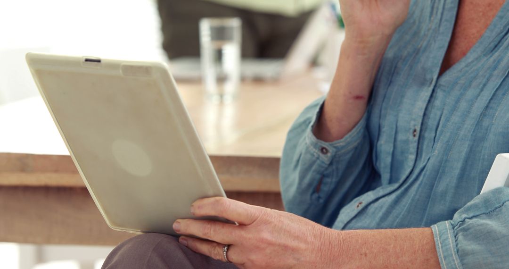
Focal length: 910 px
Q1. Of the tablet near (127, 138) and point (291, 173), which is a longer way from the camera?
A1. Point (291, 173)

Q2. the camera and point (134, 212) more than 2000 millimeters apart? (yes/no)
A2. No

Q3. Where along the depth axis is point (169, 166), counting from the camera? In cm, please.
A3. 105.7 centimeters

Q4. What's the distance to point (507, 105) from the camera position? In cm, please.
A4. 111.3 centimeters

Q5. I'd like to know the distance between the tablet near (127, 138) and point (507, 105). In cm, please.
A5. 46.2 centimeters

